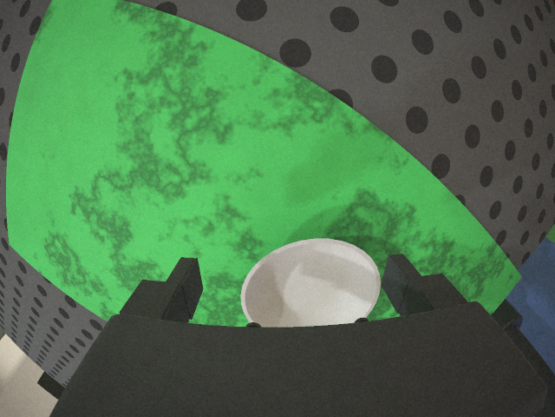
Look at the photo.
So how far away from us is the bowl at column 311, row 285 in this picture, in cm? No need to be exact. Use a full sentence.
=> The bowl at column 311, row 285 is at a depth of 18 centimeters.
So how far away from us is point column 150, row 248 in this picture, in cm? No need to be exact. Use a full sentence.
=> Point column 150, row 248 is at a depth of 17 centimeters.
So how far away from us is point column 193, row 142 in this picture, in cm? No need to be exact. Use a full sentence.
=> Point column 193, row 142 is at a depth of 15 centimeters.
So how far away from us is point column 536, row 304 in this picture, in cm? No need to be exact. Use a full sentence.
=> Point column 536, row 304 is at a depth of 30 centimeters.
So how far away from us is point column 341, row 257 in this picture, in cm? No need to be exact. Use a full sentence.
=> Point column 341, row 257 is at a depth of 17 centimeters.
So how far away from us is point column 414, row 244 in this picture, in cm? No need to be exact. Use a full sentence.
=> Point column 414, row 244 is at a depth of 18 centimeters.
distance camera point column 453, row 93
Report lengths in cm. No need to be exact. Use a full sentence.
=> In this image, the depth of point column 453, row 93 is roughly 14 centimeters.
